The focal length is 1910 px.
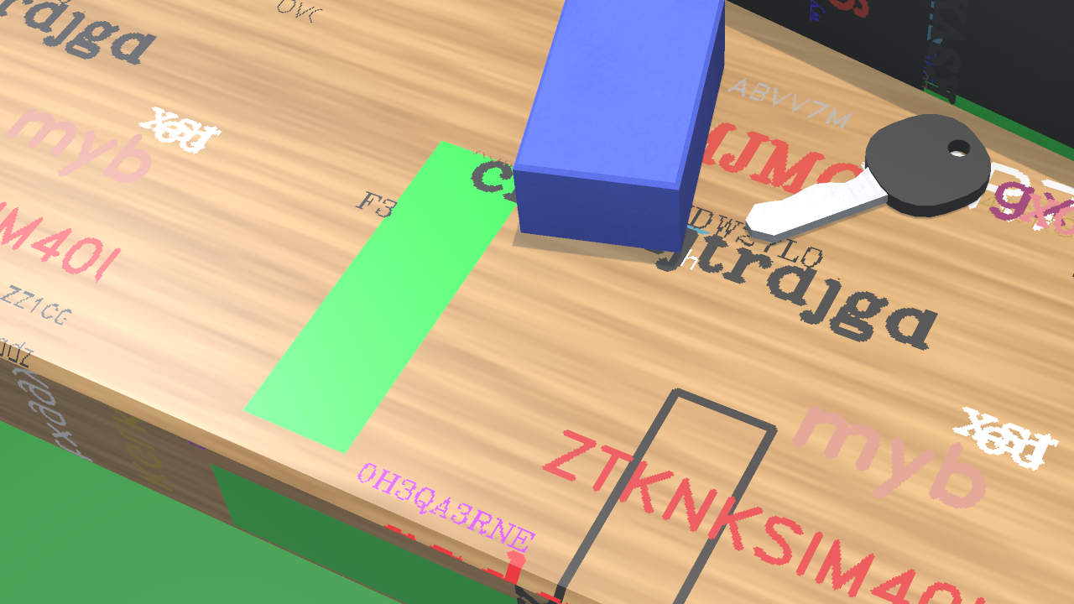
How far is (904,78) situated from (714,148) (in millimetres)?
38

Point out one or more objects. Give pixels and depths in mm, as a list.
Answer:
- key (889, 177): 335 mm

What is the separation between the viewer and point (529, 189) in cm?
32.7

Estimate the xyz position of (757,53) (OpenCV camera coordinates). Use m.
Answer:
(0.042, -0.047, 0.361)

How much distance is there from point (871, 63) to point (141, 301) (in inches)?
5.51

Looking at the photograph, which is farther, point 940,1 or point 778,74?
point 778,74

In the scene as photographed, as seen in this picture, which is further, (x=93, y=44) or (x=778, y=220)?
(x=93, y=44)

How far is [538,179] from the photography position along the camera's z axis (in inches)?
12.76

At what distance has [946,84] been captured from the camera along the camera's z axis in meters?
0.345

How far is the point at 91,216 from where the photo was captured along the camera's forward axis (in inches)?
13.71

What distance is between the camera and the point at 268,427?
0.317 meters

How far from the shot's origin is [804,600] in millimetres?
289

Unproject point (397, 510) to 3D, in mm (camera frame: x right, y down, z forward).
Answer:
(-22, 33, 305)

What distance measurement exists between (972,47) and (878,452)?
0.078 metres

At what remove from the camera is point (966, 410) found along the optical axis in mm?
308

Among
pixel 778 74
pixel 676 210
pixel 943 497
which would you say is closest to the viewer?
pixel 943 497

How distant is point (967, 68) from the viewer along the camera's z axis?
338 millimetres

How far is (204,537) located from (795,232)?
0.851 metres
